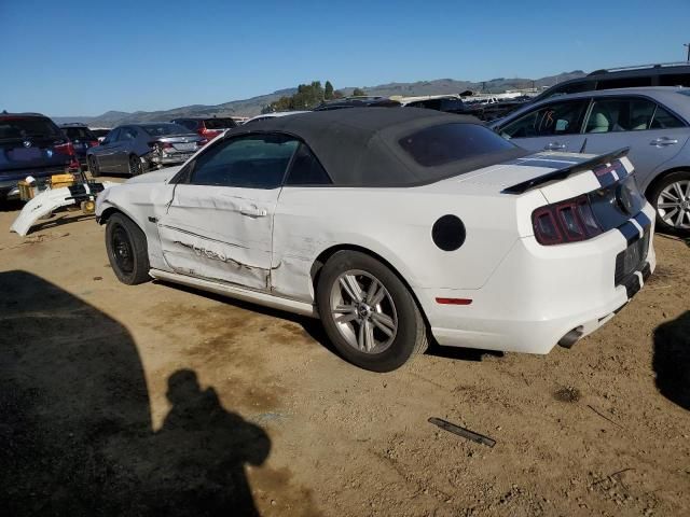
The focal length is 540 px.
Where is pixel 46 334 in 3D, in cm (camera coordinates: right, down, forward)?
(-231, 59, 421)

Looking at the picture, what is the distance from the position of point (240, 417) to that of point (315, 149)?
1.72 metres

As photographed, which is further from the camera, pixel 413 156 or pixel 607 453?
pixel 413 156

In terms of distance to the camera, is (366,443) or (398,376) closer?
(366,443)

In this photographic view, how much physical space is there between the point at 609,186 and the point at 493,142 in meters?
1.06

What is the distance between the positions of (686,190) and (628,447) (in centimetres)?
400

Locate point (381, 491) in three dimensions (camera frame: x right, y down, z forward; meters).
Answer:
(0.16, 1.02, 2.39)

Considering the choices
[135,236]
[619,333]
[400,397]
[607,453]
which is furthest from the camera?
[135,236]

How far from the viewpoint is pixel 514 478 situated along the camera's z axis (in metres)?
2.42

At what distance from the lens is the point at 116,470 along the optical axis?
260 centimetres

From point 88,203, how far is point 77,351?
510 centimetres

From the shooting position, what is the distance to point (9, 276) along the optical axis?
5.87m

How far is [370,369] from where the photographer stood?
3.38 m

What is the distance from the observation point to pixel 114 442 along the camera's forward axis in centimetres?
282

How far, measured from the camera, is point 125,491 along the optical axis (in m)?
2.45

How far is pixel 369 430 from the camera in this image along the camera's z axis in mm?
2834

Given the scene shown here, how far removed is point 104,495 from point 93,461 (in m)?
0.30

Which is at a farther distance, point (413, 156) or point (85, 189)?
point (85, 189)

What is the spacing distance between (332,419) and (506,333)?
1030 mm

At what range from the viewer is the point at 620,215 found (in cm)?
310

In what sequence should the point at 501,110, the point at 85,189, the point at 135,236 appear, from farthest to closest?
the point at 501,110
the point at 85,189
the point at 135,236

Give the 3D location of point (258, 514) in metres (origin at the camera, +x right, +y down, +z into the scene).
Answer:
(-0.36, 1.07, 2.29)

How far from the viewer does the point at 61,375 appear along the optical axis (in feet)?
11.7
